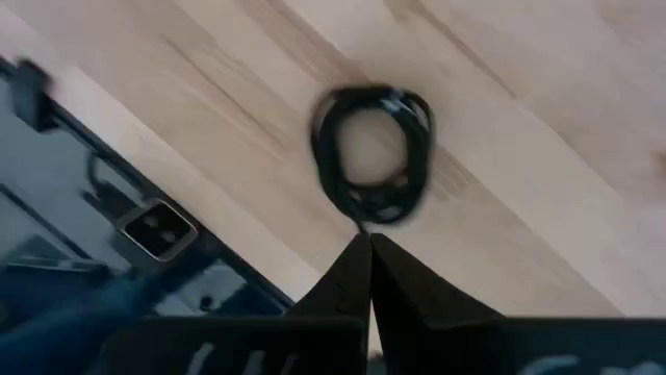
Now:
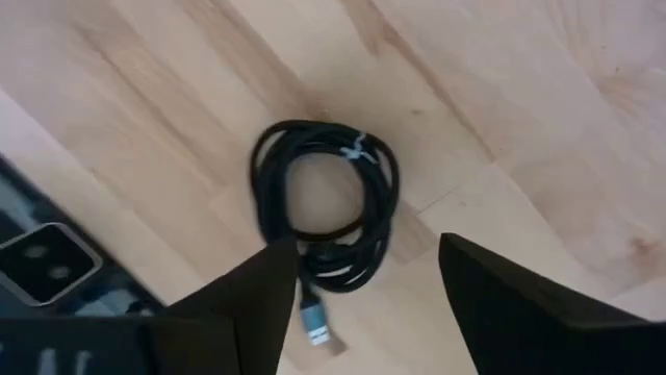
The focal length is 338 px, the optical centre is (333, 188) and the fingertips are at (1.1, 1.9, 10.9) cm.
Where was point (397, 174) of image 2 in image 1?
[432, 122]
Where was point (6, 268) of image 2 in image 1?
[131, 231]
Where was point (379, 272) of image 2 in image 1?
[424, 209]
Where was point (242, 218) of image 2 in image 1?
[308, 181]
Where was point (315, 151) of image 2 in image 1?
[361, 110]
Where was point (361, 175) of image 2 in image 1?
[402, 127]
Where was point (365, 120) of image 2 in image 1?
[400, 79]
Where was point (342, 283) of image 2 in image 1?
[392, 220]
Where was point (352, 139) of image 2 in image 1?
[390, 95]
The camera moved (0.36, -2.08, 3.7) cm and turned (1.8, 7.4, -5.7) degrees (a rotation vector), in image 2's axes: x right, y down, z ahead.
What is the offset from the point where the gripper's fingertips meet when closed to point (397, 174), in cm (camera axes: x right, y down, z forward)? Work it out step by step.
Same point in image 1: (432, 122)
Lens distortion: small
With the camera's turn undone = (432, 122) rotated by (-1.8, -7.4, 5.7) degrees = (391, 142)
Parallax in y = 142 - 174 = -32 px
Pixels from centre = 142 - 188 = -46 px
Depth = (focal length × move down - pixels from centre × move ahead) / parallax = (338 × (-2.08) - (-46) × 3.7) / (-32) = (-703.04 - (-170.2)) / (-32) = -532.84 / (-32) = 16.7 cm
Right of the camera = (x - centre x) × depth / focal length = (397 - 333) × 16.7 / 338 = 3.2 cm
Down from the camera = (y - centre y) × depth / focal length = (174 - 188) × 16.7 / 338 = -0.7 cm
Offset = (right, down, depth) - fingertips = (3.2, -0.7, 16.7) - (1.1, 1.9, 10.9) = (2.1, -2.6, 5.8) cm
Would the fingertips close on that exact spot? no
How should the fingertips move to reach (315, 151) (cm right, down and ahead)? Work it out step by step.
Same point in image 1: (361, 110)
Lens distortion: small
With the camera's turn undone = (361, 110) rotated by (-1.8, -7.4, 5.7) degrees = (324, 122)
Parallax in y = 122 - 151 = -29 px
Pixels from centre = 122 - 188 = -66 px
Depth = (focal length × move down - pixels from centre × move ahead) / parallax = (338 × (-2.08) - (-66) × 3.7) / (-29) = (-703.04 - (-244.2)) / (-29) = -458.84 / (-29) = 15.8 cm
Right of the camera = (x - centre x) × depth / focal length = (315 - 333) × 15.8 / 338 = -0.8 cm
Down from the camera = (y - centre y) × depth / focal length = (151 - 188) × 15.8 / 338 = -1.7 cm
Offset = (right, down, depth) - fingertips = (-0.8, -1.7, 15.8) - (1.1, 1.9, 10.9) = (-1.9, -3.6, 4.9) cm
Would the fingertips close on that exact spot? no
